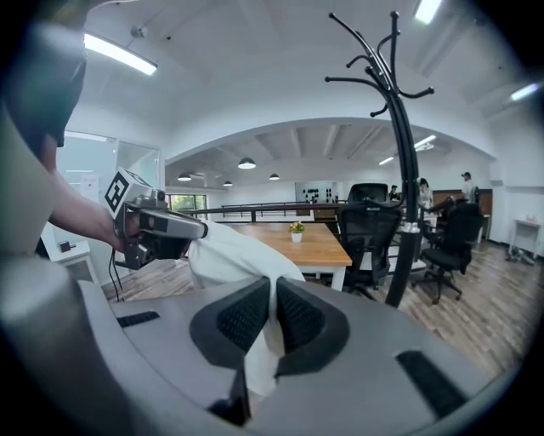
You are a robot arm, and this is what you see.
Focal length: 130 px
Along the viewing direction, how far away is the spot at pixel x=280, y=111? approx. 1.52 m
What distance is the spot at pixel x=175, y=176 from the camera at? approx. 4.24 m
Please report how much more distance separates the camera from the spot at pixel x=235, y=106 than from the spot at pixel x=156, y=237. approx. 1.49 m
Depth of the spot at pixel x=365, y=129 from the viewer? approx. 3.28 m
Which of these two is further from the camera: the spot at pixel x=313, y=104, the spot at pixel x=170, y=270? the spot at pixel x=170, y=270
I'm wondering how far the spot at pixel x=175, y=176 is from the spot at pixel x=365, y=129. approx. 7.13 m
